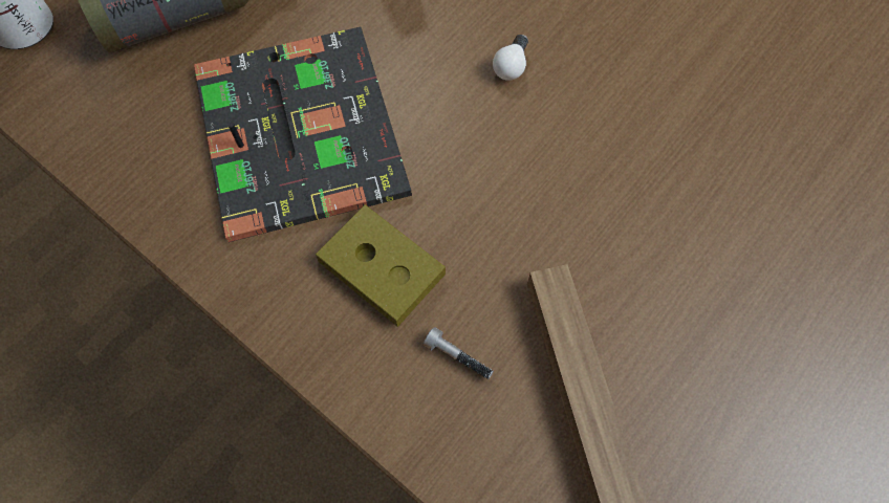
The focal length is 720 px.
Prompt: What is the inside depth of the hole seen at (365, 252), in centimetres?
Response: 1 centimetre.

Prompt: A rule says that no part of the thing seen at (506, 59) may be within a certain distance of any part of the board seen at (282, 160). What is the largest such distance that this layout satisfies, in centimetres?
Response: 9 centimetres.

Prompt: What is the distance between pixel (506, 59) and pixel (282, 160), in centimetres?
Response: 20 centimetres.

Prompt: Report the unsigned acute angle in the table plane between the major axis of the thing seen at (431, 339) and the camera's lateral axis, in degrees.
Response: 33 degrees.

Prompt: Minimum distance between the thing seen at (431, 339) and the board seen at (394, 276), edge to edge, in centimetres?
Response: 2 centimetres.

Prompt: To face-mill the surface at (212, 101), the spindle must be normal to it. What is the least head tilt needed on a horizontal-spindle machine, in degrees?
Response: 90 degrees.

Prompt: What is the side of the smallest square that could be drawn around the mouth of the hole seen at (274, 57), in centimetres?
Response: 1 centimetre.

